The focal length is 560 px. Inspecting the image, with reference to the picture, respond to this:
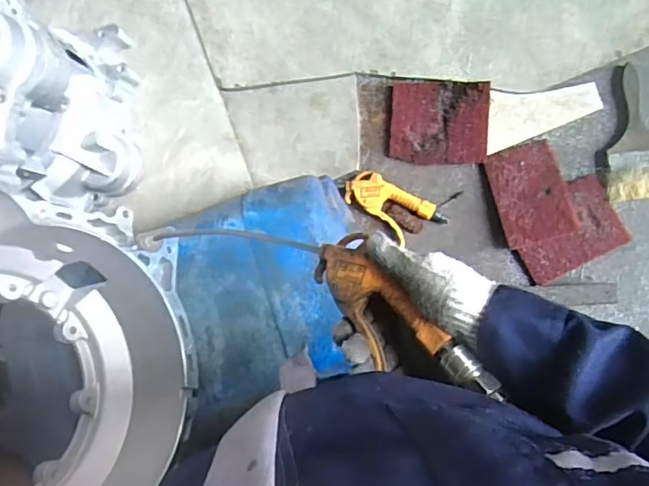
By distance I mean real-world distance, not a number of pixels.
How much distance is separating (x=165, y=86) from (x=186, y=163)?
0.14 meters

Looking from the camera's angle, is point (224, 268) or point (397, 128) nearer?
point (224, 268)

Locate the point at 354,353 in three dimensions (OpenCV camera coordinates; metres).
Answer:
(0.022, 0.081, 0.411)

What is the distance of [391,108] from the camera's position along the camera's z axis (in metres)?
0.89

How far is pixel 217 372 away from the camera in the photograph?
0.68 metres

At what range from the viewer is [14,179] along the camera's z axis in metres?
0.76

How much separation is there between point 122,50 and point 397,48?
0.46 meters

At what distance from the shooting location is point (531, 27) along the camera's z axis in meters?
0.84

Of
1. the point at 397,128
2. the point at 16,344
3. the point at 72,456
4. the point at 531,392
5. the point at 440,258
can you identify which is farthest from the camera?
the point at 397,128

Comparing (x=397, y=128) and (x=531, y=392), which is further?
(x=397, y=128)

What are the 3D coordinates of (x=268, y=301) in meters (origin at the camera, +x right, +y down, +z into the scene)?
(-0.063, 0.068, 0.660)

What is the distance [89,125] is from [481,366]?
0.76m

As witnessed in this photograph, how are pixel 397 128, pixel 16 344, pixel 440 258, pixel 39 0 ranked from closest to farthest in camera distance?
pixel 440 258, pixel 16 344, pixel 397 128, pixel 39 0

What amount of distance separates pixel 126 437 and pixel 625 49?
2.839 feet

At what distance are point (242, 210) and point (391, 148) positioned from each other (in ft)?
0.98

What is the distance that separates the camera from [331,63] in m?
0.90

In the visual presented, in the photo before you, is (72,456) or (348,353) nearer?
(348,353)

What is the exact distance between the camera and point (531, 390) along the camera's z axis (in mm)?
337

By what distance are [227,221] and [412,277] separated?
1.160ft

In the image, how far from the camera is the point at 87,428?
66.2 cm

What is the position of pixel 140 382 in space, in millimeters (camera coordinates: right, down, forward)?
(-213, 164, 677)

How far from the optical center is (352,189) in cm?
87.1

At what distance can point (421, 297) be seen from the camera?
38.3 cm
